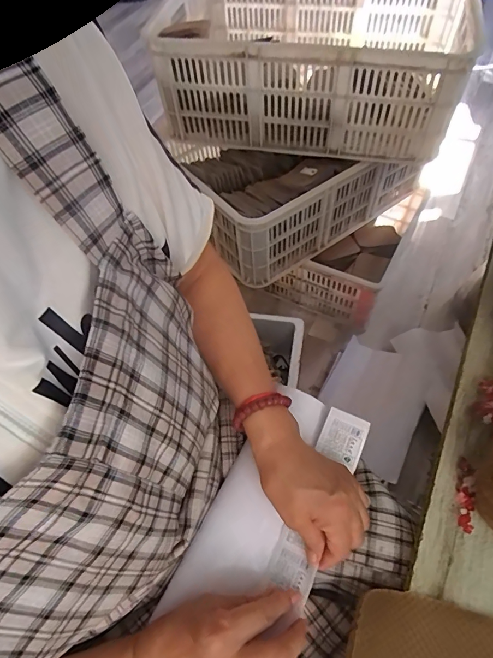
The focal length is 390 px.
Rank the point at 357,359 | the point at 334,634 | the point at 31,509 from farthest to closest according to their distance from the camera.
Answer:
1. the point at 357,359
2. the point at 334,634
3. the point at 31,509

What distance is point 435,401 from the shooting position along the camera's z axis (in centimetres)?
89.4

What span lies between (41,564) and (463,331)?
1105mm

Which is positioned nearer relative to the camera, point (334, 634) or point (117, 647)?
point (117, 647)

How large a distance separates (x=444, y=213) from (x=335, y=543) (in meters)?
1.42

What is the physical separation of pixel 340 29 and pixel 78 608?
134.3 cm

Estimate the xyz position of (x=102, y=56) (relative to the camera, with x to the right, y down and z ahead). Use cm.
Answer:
(-7.3, -13.6, 21.3)

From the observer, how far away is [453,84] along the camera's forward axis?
73.7cm

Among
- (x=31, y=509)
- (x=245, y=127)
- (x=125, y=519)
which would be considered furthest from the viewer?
(x=245, y=127)

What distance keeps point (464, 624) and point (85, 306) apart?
14.49 inches

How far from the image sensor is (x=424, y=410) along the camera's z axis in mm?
906

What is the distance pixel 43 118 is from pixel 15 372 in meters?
0.11

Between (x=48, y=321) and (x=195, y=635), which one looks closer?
(x=48, y=321)

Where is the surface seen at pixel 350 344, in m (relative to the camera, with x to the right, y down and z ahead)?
(0.293, 0.050, 1.088)

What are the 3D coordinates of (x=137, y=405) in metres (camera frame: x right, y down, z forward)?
(-0.062, 0.045, 0.220)

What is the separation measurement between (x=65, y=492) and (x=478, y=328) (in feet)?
1.48

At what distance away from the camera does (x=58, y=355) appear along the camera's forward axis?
8.12 inches

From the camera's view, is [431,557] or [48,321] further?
[431,557]

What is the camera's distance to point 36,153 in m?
0.18

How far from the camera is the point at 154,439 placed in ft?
0.76

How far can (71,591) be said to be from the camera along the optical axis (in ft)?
0.68

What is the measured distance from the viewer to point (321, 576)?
0.35m

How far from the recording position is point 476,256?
1.26m
